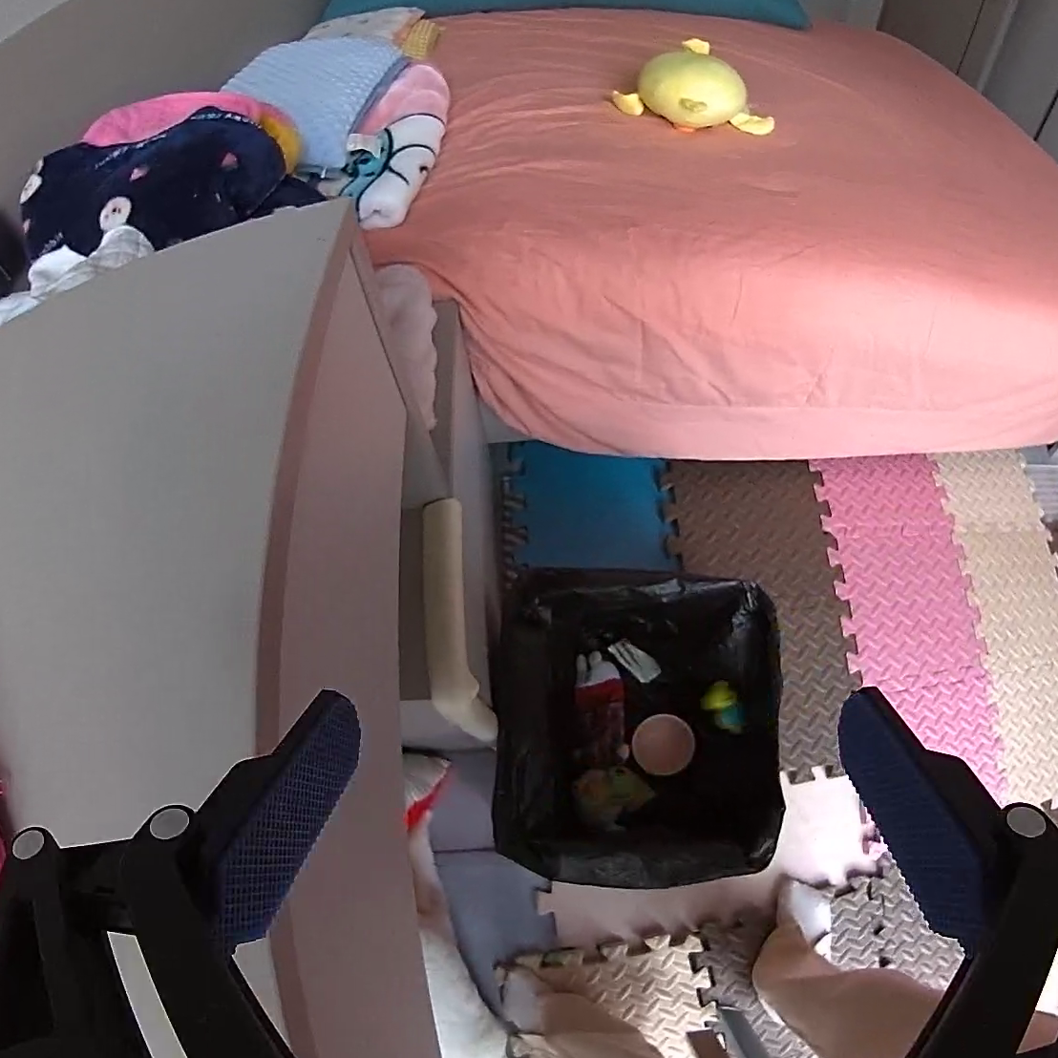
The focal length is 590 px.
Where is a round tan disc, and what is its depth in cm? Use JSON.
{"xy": [665, 745], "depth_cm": 79.9}
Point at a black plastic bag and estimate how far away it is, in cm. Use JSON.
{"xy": [523, 662], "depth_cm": 69.1}
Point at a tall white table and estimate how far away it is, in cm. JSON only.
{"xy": [123, 472], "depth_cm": 18.0}
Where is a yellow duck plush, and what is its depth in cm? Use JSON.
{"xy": [686, 89], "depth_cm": 71.4}
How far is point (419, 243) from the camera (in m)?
0.62
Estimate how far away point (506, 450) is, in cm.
105.8
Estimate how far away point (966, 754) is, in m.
0.85
